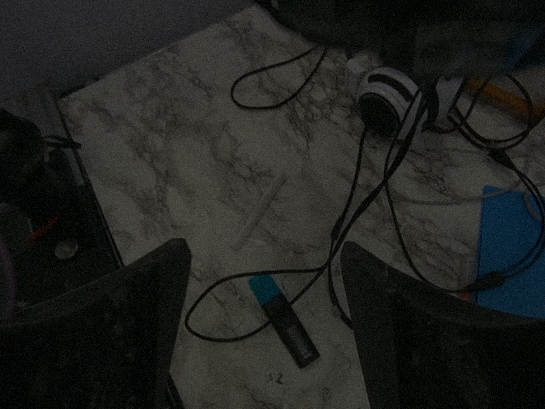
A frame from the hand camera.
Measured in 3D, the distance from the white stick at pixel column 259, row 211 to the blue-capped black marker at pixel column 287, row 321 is 13.8 centimetres.
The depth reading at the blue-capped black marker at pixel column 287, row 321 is 34.1 centimetres.
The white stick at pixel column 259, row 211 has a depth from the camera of 41.6 centimetres.
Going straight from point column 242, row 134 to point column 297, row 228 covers 17.6 centimetres.
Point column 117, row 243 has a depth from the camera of 42.8 centimetres.
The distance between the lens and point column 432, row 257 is 36.9 centimetres.
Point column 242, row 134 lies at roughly 49.5 centimetres from the camera.
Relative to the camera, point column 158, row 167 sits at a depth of 48.4 centimetres.
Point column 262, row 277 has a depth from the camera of 36.8 centimetres.
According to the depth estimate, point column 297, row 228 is 40.8 centimetres from the camera.
